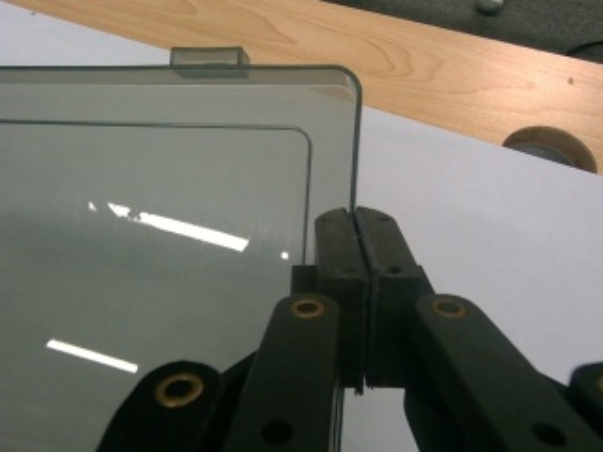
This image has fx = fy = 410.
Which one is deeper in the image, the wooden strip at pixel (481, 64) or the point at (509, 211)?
the wooden strip at pixel (481, 64)
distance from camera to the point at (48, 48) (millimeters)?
270 mm
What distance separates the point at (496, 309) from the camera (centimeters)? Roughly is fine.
17 cm
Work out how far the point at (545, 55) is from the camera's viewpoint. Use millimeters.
253 mm
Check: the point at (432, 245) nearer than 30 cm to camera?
yes
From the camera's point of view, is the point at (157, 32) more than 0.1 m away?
yes
